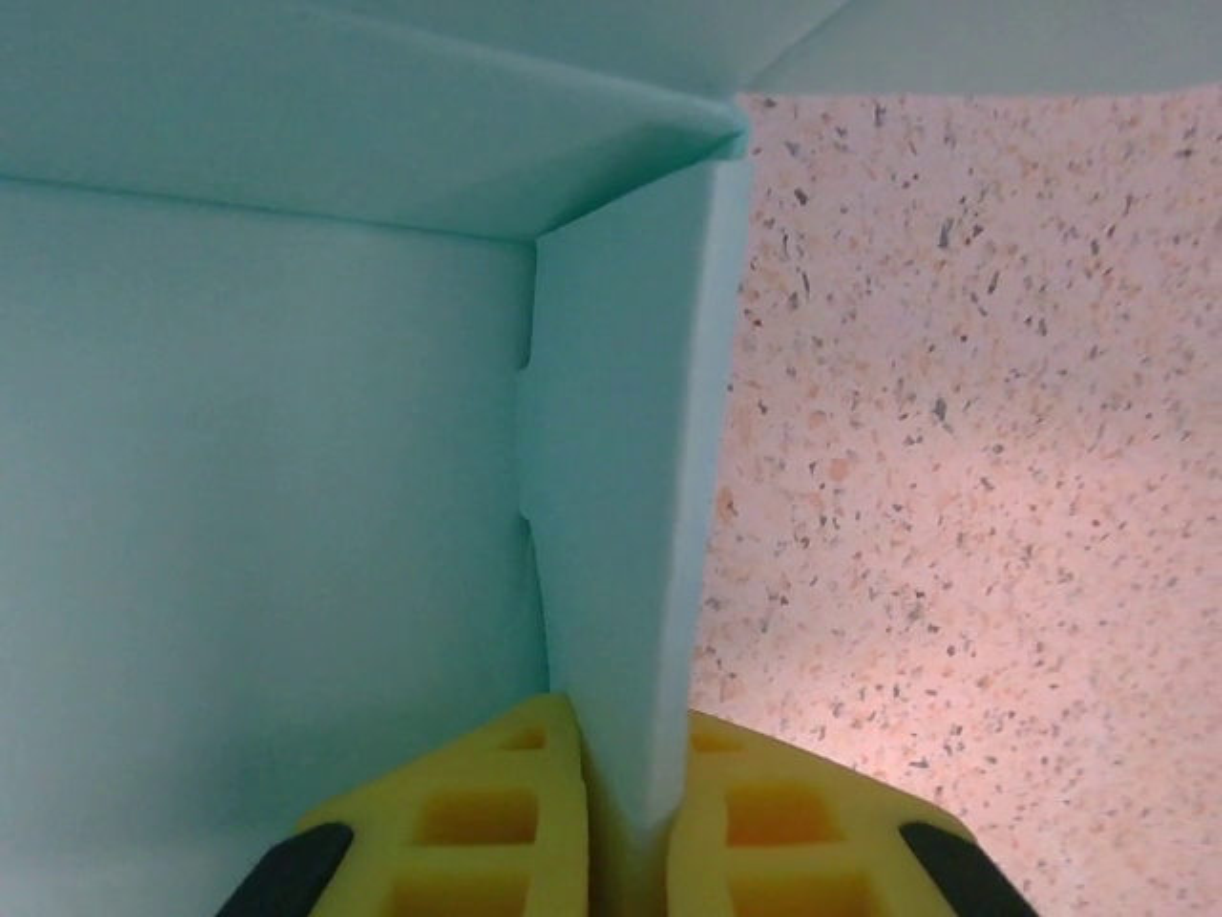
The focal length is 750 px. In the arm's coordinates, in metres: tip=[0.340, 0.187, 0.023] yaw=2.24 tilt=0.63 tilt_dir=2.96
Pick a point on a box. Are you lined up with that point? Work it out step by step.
Box: at (619, 554)
Going straight down, the gripper lands at: (568, 701)
Gap right in the picture ~ -0.009 m (measured parallel to the ground, though from here the point appears right of the landing spot)
Gap up in the picture ~ 0.027 m
Picture right, in the arm's axes = (cos(yaw), sin(yaw)) = (cos(2.24), sin(2.24)) = (-0.620, 0.784)
Picture up, in the arm's axes = (-sin(yaw), cos(yaw)) = (-0.784, -0.620)
Move = gap right * picture right + gap up * picture up = -0.009 * (-0.620, 0.784) + 0.027 * (-0.784, -0.620) = (-0.016, -0.024) m
Target = tip + move = (0.340, 0.187) + (-0.016, -0.024) = (0.324, 0.163) m
Length of the move = sqrt((-0.016)**2 + (-0.024)**2) = 0.029 m
Lined up (within 0.02 m)? 0.029 >= 0.02, so no
